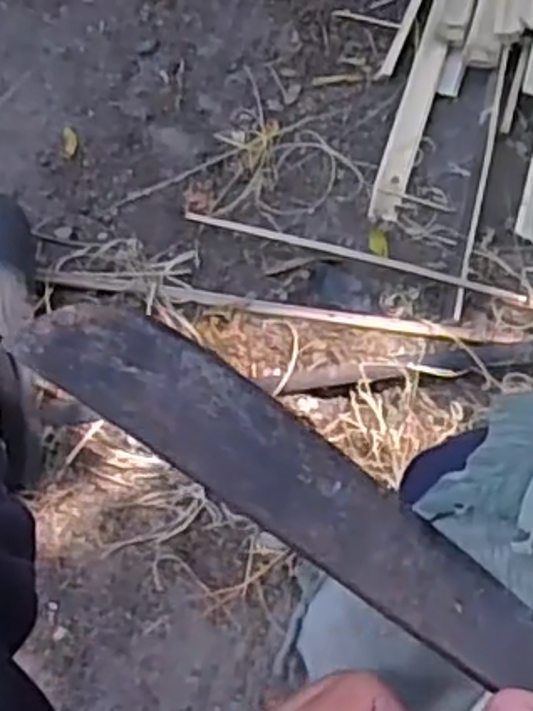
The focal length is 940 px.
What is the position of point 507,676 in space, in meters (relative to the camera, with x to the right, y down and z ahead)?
(0.085, 0.114, 0.330)

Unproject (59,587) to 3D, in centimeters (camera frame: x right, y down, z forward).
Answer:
(-18.9, 21.3, 88.1)

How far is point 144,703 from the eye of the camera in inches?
33.29

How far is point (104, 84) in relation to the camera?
109.2 cm

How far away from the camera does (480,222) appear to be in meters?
0.977

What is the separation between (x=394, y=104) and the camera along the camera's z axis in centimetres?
104.4

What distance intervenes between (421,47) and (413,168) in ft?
0.507

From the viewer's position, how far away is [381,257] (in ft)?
3.158

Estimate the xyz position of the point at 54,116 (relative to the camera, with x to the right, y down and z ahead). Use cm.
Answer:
(-23.8, -27.0, 107.6)

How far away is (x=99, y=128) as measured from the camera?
3.511 feet

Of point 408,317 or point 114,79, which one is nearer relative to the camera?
point 408,317

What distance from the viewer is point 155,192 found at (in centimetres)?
103.4

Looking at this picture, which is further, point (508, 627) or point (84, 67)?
point (84, 67)

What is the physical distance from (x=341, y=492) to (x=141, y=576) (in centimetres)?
56.5

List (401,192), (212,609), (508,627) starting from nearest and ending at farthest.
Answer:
(508,627)
(212,609)
(401,192)

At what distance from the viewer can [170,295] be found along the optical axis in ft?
3.192

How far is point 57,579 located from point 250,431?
58.3 centimetres

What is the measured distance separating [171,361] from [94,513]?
1.859 feet

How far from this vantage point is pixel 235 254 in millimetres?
995

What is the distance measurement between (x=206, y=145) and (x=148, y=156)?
0.219 ft

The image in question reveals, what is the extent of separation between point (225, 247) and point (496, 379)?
0.316m

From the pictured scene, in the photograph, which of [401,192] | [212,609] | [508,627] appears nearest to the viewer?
[508,627]

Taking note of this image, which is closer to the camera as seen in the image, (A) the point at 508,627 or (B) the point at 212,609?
(A) the point at 508,627
